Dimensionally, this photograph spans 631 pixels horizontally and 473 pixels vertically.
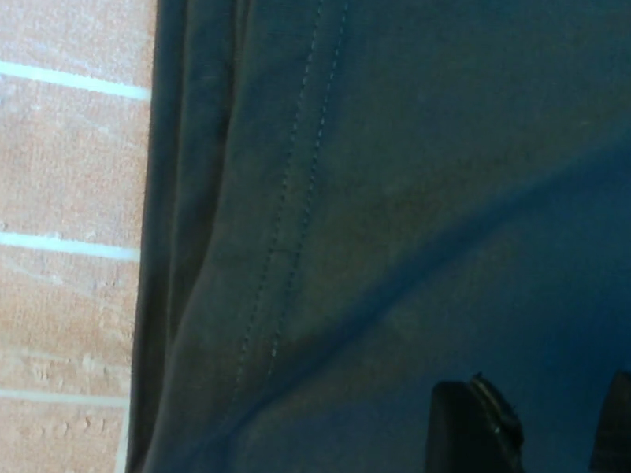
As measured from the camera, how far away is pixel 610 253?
0.631 ft

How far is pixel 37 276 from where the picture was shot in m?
0.17

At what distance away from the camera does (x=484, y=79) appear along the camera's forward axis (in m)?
0.18

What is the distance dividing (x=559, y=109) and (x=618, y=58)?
0.066 ft

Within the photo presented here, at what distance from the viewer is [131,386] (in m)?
0.18

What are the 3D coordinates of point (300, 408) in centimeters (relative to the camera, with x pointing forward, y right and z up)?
(18.0, -0.4, -4.4)

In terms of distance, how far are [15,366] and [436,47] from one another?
0.13m

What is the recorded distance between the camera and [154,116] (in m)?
0.17

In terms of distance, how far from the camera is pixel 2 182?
165 millimetres

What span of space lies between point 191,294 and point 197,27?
0.06m

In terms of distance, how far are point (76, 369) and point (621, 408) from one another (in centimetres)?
12.7

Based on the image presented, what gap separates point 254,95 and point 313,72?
15 millimetres

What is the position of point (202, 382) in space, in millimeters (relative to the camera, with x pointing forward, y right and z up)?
(172, -28, -36)

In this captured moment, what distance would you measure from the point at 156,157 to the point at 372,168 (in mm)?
52

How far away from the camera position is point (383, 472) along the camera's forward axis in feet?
0.61

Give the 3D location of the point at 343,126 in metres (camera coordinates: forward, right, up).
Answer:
(0.173, 0.007, 0.027)

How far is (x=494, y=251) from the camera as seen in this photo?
0.612 feet

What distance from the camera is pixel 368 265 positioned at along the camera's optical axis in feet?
0.58
